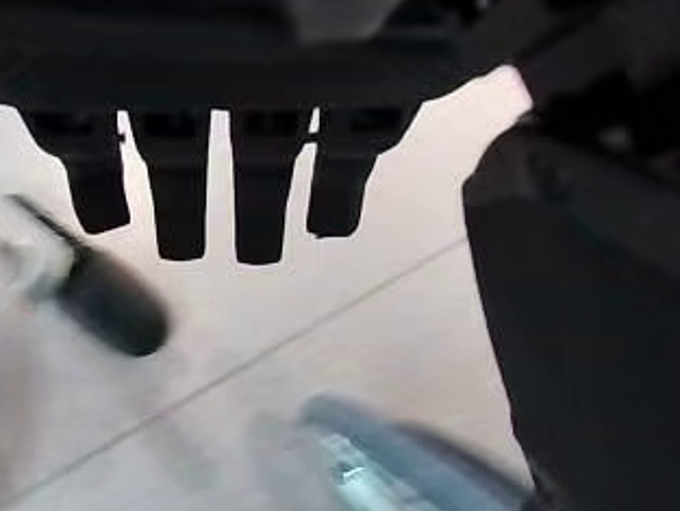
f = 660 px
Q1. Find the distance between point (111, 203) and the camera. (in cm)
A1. ~14 cm

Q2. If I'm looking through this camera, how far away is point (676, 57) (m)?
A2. ~0.06 m

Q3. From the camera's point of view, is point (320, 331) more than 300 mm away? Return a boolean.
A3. True

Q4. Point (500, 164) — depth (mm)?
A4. ~71 mm

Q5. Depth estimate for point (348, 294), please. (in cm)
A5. ~63 cm

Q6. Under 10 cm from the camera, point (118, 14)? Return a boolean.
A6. True

